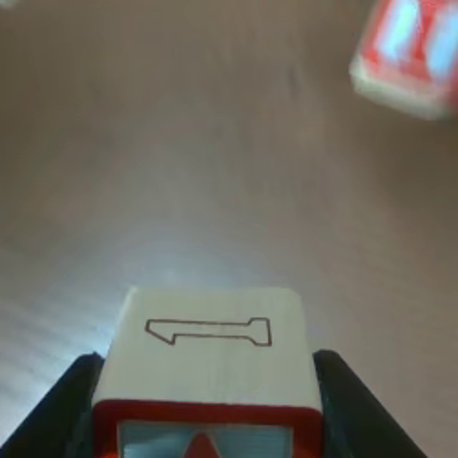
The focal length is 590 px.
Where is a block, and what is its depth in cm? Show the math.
Position in the image: (208, 416)
Opposite edges: (93, 401), (320, 401)
Size in pixels = 320 − 93 = 227 px
Actual size ≈ 2.8 cm
Depth = focal length × actual size ÷ size in pixels = 590 × 2.8 ÷ 227 = 7.3 cm
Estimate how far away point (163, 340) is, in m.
0.082
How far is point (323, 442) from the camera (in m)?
0.071
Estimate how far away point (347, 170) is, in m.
0.207
